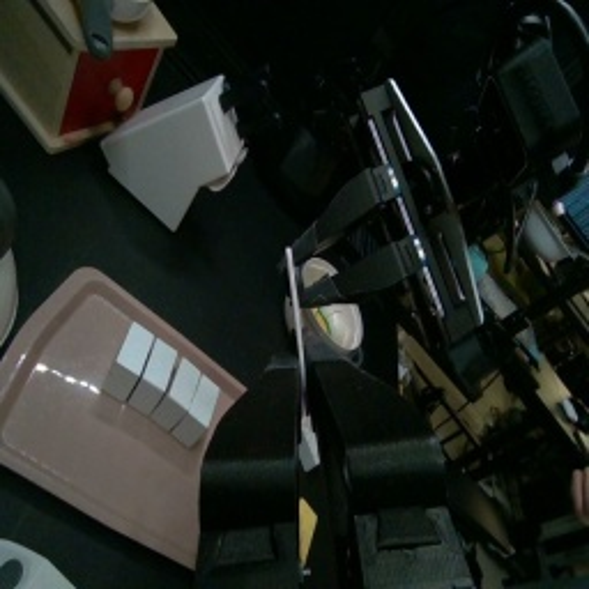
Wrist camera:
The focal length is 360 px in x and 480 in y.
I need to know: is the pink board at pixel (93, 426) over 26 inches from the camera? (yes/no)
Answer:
no
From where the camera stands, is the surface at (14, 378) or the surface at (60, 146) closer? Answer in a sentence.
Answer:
That's the surface at (14, 378).
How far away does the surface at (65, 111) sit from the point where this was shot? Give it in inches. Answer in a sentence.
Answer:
The depth is 14.6 inches.
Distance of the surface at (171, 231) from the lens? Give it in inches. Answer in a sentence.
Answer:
The camera is 17.9 inches from the surface at (171, 231).
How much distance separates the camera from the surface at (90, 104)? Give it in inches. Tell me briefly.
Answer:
Estimated at 15.6 inches.
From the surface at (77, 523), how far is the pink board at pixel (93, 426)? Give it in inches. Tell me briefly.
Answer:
Just about 2.2 inches.
